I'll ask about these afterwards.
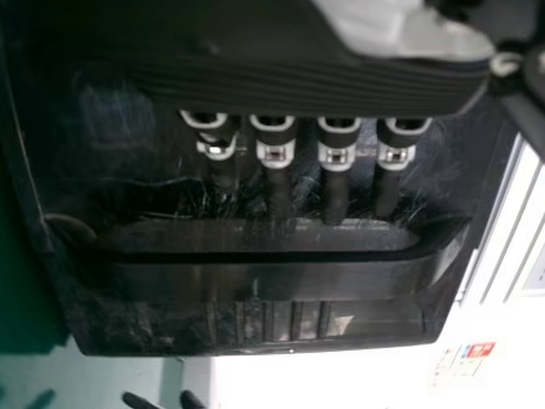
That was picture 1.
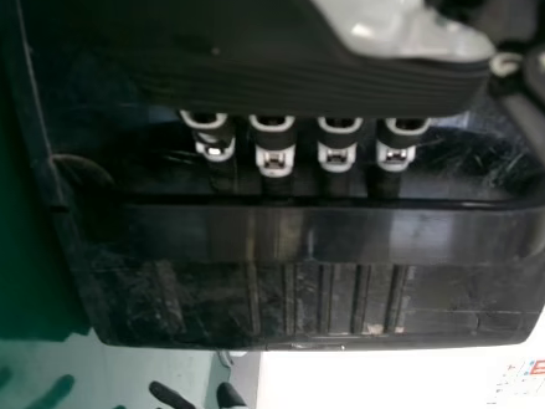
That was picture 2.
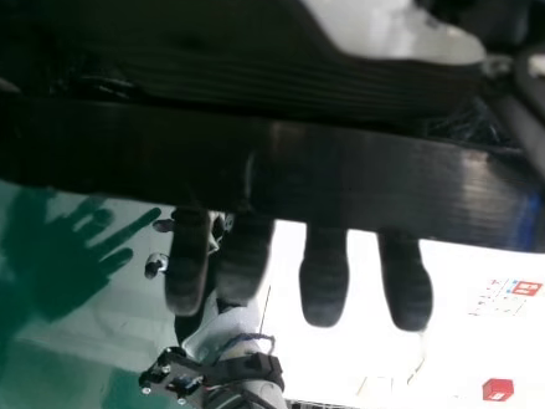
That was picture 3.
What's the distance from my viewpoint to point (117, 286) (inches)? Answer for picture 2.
8.8 inches.

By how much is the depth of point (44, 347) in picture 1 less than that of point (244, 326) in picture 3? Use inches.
3.1 inches.

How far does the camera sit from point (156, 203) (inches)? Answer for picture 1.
8.6 inches.

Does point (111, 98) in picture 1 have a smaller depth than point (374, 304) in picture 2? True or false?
True.

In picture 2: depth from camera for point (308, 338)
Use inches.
9.3 inches.

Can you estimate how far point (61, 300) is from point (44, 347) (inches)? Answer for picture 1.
1.4 inches.

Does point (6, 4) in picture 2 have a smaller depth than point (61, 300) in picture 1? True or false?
True.

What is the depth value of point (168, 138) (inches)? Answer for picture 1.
7.9 inches.

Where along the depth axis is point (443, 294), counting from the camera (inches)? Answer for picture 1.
10.3 inches.

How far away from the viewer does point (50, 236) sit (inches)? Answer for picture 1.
8.9 inches.

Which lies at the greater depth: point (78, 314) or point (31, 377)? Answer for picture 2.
Point (78, 314).

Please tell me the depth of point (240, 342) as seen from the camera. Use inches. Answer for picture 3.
12.7 inches.

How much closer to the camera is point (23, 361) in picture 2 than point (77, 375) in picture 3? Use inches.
4.1 inches.

